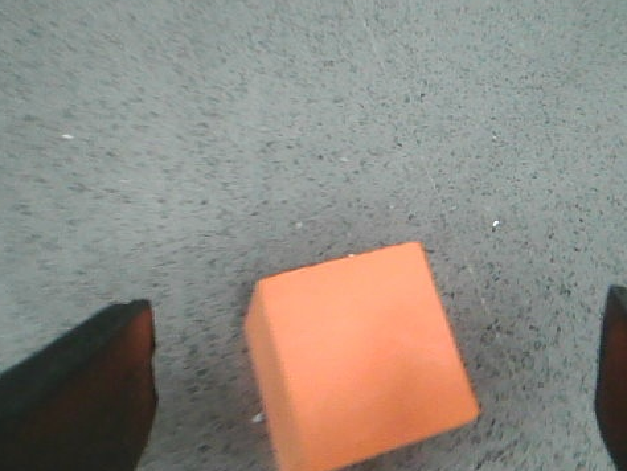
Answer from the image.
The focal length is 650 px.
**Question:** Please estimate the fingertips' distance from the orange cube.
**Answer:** 0.087 m.

